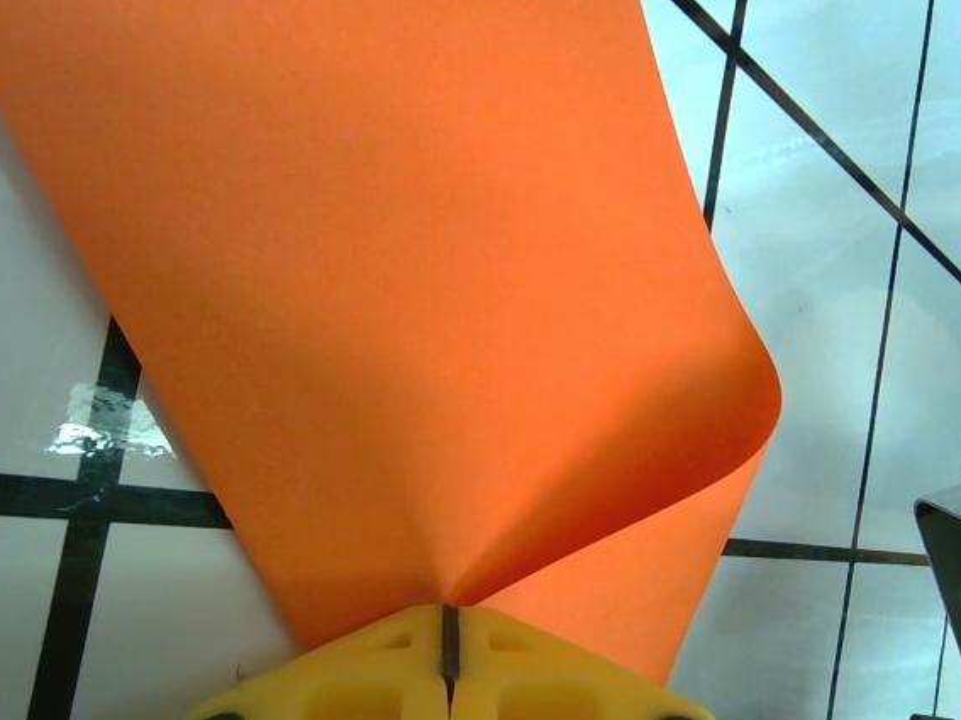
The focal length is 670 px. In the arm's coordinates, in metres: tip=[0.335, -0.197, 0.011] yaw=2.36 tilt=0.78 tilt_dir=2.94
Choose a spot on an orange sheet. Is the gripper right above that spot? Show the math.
Orange sheet: pixel (385, 227)
Going straight down, the gripper lands at: (436, 633)
Offset right in the image ~ -0.009 m
Offset up in the image ~ 0.056 m
Image right, in the arm's axes = (cos(yaw), sin(yaw)) = (cos(2.36), sin(2.36)) = (-0.710, 0.704)
Image up, in the arm's axes = (-sin(yaw), cos(yaw)) = (-0.704, -0.710)
Move = offset right * image right + offset up * image up = -0.009 * (-0.710, 0.704) + 0.056 * (-0.704, -0.710) = (-0.033, -0.046) m
Target = tip + move = (0.335, -0.197) + (-0.033, -0.046) = (0.302, -0.243) m
Length of the move = sqrt((-0.033)**2 + (-0.046)**2) = 0.057 m
Lined up (within 0.02 m)? 0.057 >= 0.02, so no
